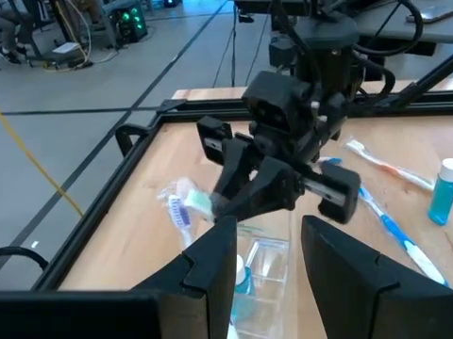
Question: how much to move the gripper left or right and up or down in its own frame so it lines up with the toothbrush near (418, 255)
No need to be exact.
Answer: right 0.20 m, down 0.16 m

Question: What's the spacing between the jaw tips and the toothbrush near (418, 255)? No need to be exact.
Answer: around 0.33 m

